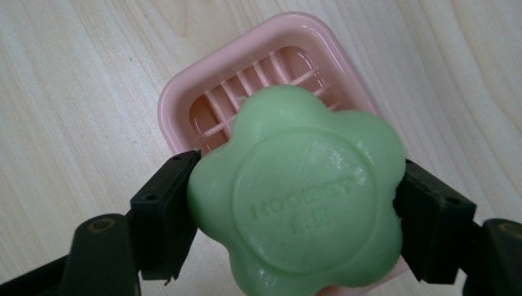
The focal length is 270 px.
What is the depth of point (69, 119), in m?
0.151
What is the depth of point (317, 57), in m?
0.116
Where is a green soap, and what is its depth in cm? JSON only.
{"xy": [292, 188], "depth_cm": 6.7}
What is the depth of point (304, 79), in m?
0.123
